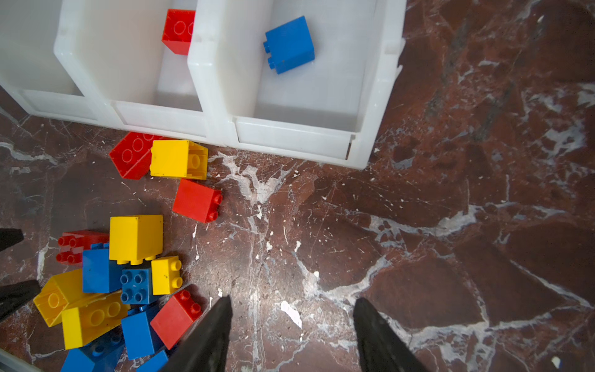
Q1. Would it be wrong to say the blue brick at (x=135, y=279) is in the right half of the picture?
A1. yes

Q2. From the camera's view, which way should the blue brick at (x=135, y=279) be slid if it is meant to get closer to the blue lego at (x=288, y=44) sideways: right or left?
A2. right

Q3. Zoomed in at the bottom of this image and scrolling up, which of the blue brick at (x=135, y=279) or the blue lego at (x=288, y=44) comes into view first?
A3. the blue brick

